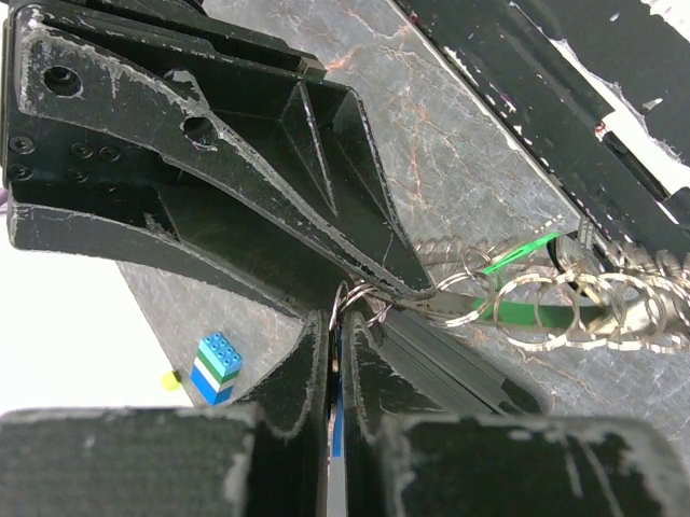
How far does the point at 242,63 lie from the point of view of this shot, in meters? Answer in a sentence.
Relative to the camera, the point at 242,63 sits at a depth of 0.138 meters.
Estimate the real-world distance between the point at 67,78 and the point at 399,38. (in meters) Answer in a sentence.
As the crow flies, the point at 67,78 to the point at 399,38 is 0.361 meters.
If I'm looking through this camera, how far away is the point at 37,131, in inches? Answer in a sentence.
Seen from the camera, the point at 37,131 lies at a depth of 5.0 inches.
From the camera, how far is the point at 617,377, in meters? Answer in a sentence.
Relative to the camera, the point at 617,377 sits at a depth of 0.362 meters.
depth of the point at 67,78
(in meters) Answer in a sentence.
The range from the camera to the point at 67,78 is 0.109 meters.
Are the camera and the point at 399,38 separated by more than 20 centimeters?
yep
